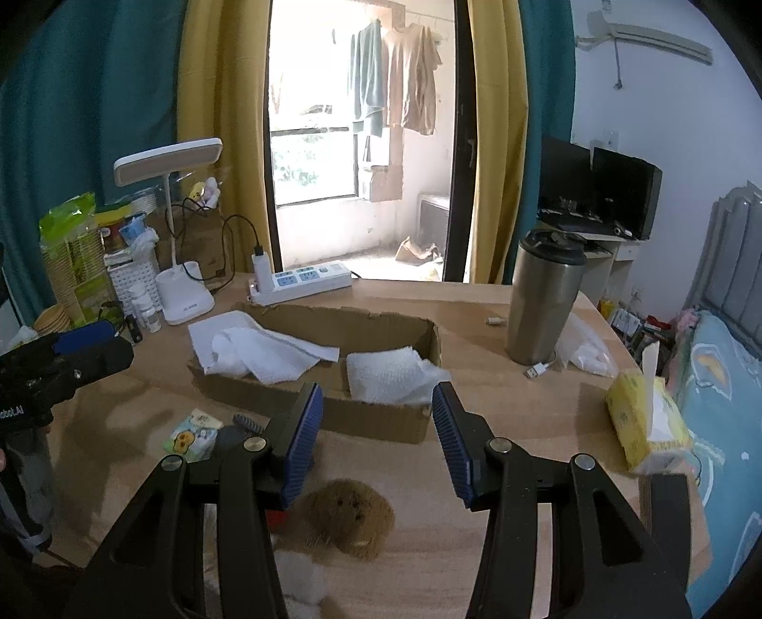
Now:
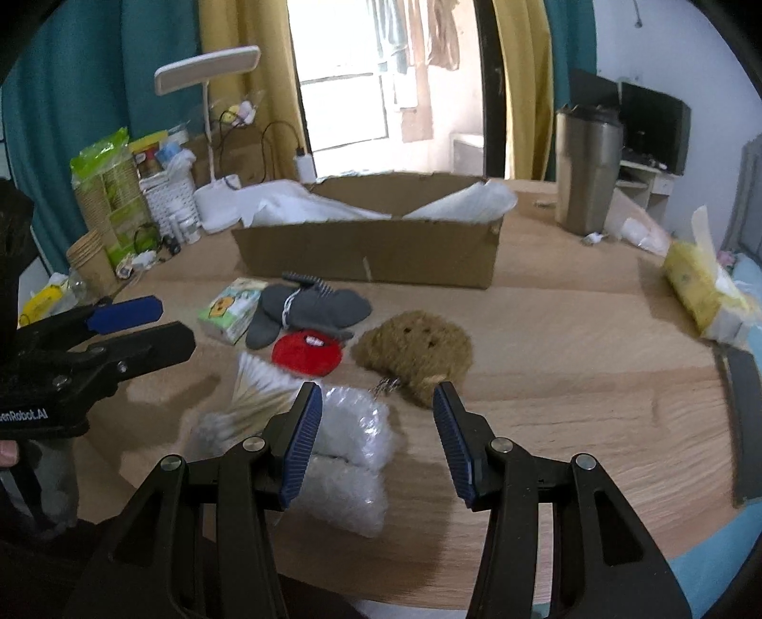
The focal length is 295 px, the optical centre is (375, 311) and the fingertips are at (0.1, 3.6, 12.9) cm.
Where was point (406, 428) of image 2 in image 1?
[338, 570]
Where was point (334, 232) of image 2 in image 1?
[280, 394]
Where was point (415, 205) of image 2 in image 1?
[362, 342]
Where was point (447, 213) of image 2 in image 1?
[385, 386]
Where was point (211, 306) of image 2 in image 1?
[174, 438]
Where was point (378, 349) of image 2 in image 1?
[316, 513]
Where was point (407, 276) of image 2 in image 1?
[348, 430]
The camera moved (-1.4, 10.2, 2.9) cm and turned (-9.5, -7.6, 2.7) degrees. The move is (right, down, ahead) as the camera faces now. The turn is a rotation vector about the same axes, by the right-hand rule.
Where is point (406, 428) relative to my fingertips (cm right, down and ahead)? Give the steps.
Same point in image 1: (338, 570)
Lens distortion: too large to triangulate
Depth ≈ 16.5 cm
Right of the camera ≈ 1.8 cm
Down from the camera ≈ 7.0 cm
Offset = (right, down, depth) - fingertips = (1.8, 7.0, 16.5) - (0.1, 3.6, 12.9) = (1.7, 3.4, 3.6) cm
Between the fingers? no
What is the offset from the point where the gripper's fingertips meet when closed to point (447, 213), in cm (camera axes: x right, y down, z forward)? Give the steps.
Same point in image 1: (385, 386)
Lens distortion: small
Without the rotation = (385, 386) rotated by (9.5, 7.6, -2.7) degrees = (426, 335)
Shift in y = 335 - 213 = 122 px
Pixels from centre = 335 - 311 = 24 px
Depth = (focal length × move down - pixels from centre × move ahead) / shift = (295 × 10.2 - 24 × 2.9) / 122 = (3009 - 69.6) / 122 = 2939.4 / 122 = 24.1 cm
Right of the camera ≈ 6.3 cm
Down from the camera ≈ -8.6 cm
Offset = (right, down, depth) - fingertips = (6.3, -8.6, 24.1) - (0.1, 3.6, 12.9) = (6.2, -12.2, 11.2) cm
Between the fingers? no
